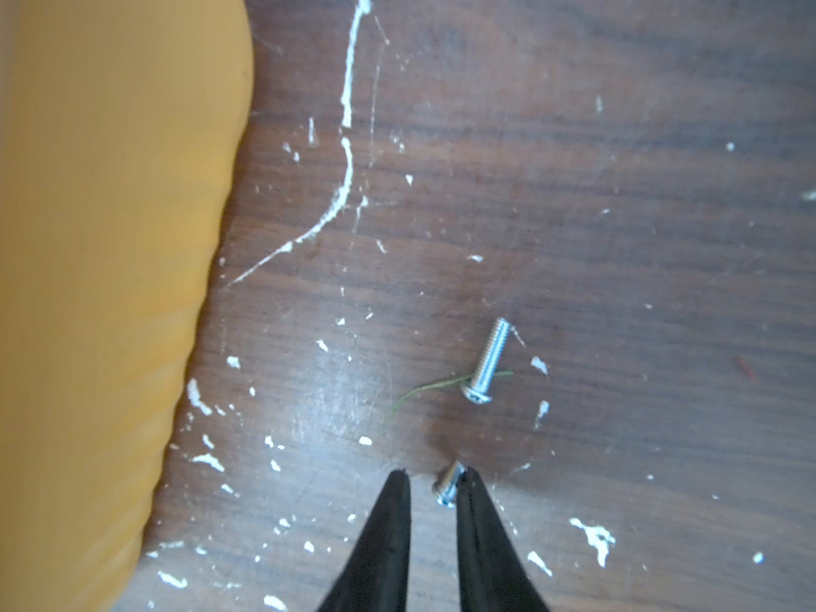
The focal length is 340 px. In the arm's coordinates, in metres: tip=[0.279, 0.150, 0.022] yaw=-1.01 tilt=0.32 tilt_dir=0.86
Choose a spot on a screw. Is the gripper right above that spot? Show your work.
Screw: at (473, 389)
Spot straight below the gripper: (433, 461)
Gap right in the image ≈ 0.012 m
Gap up in the image ≈ 0.026 m
Image right, in the arm's axes = (cos(yaw), sin(yaw)) = (cos(-1.01), sin(-1.01)) = (0.532, -0.847)
Image up, in the arm's axes = (-sin(yaw), cos(yaw)) = (0.847, 0.532)
Move = gap right × image right + gap up × image up = 0.012 × (0.532, -0.847) + 0.026 × (0.847, 0.532) = (0.028, 0.004) m
Goal = tip + move = (0.279, 0.150) + (0.028, 0.004) = (0.307, 0.154) m
Distance to move = √(0.028² + 0.004²) = 0.028 m
Lined up (within 0.02 m)? 0.028 ≥ 0.02, so no
